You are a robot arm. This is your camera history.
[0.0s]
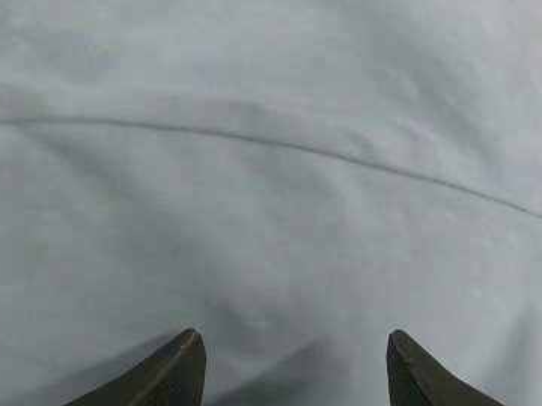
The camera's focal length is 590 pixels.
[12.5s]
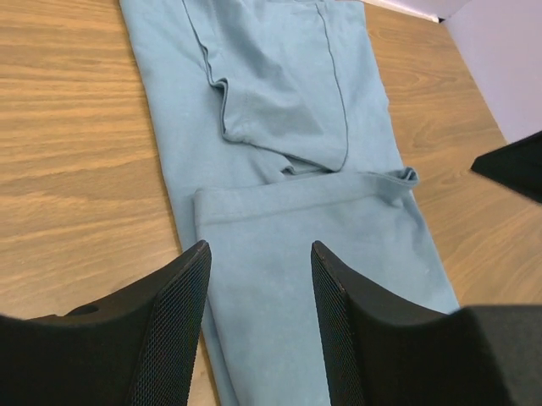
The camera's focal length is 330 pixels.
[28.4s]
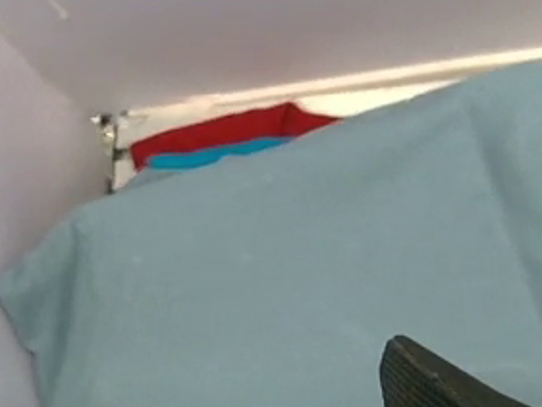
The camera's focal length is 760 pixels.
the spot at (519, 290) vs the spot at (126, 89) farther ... spot at (126, 89)
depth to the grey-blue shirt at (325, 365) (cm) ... 35
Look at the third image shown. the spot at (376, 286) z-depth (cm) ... 36
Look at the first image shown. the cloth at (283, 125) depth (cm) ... 17
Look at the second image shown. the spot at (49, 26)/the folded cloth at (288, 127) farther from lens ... folded cloth at (288, 127)
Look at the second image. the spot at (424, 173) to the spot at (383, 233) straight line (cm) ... 15
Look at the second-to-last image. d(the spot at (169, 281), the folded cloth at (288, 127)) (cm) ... 23
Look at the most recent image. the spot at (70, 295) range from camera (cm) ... 39
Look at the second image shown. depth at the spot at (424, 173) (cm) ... 42
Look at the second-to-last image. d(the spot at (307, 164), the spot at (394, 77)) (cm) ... 26
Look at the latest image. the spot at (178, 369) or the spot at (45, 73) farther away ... spot at (45, 73)
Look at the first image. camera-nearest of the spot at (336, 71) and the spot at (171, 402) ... spot at (171, 402)
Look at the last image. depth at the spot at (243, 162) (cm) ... 38
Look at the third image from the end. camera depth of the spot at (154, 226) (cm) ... 15
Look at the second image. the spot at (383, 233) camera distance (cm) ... 32
